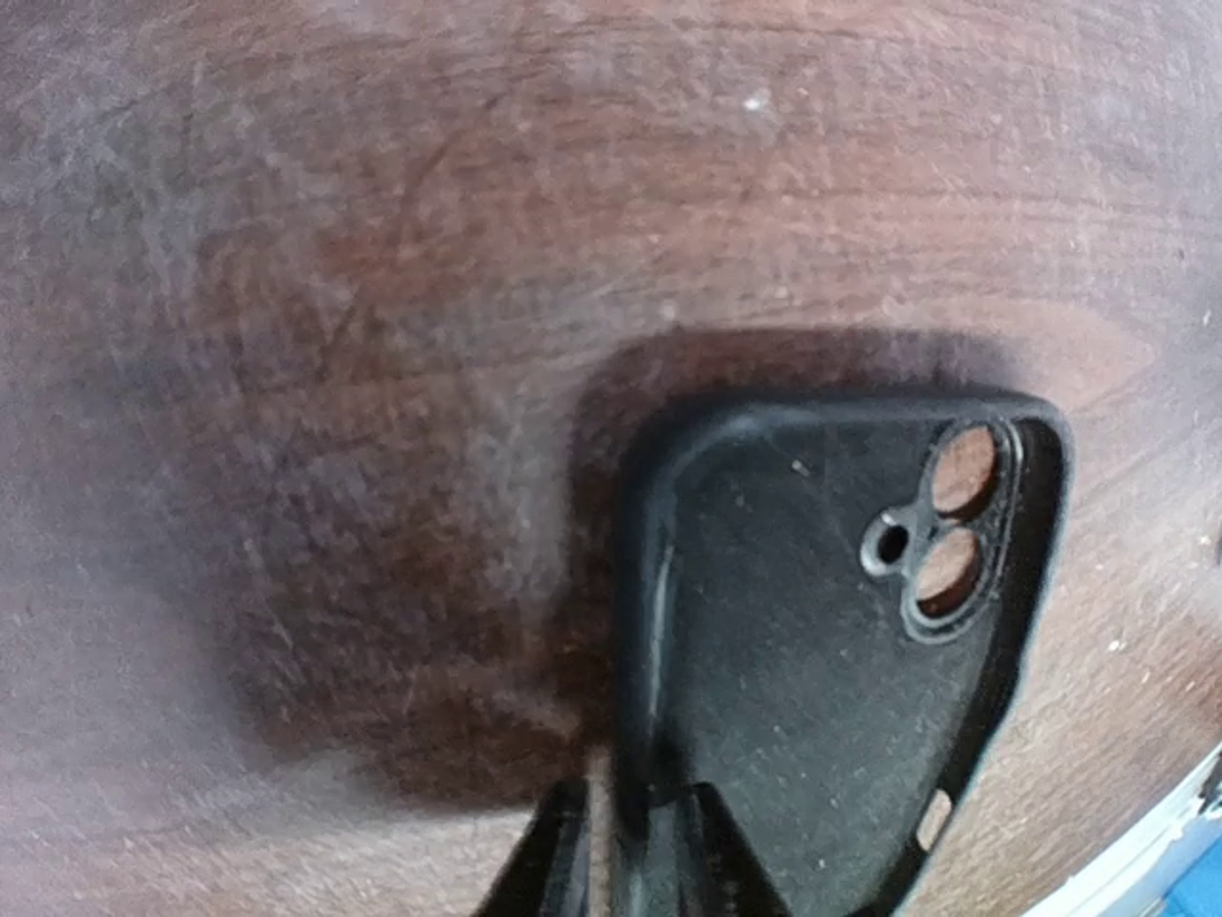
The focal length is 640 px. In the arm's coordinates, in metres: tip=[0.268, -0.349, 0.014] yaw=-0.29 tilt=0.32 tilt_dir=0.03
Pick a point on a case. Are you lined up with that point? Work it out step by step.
Case: at (821, 631)
Where the gripper would land: (634, 809)
Error right in the picture ≈ 0.030 m
Error up in the picture ≈ 0.028 m
Picture right, in the arm's axes = (cos(yaw), sin(yaw)) = (cos(-0.29), sin(-0.29)) = (0.958, -0.286)
Picture up, in the arm's axes = (-sin(yaw), cos(yaw)) = (0.286, 0.958)
Move = error right × picture right + error up × picture up = 0.030 × (0.958, -0.286) + 0.028 × (0.286, 0.958) = (0.037, 0.018) m
Goal = tip + move = (0.268, -0.349) + (0.037, 0.018) = (0.305, -0.331) m
Length of the move = √(0.037² + 0.018²) = 0.041 m
Lined up (within 0.02 m)? 0.041 ≥ 0.02, so no
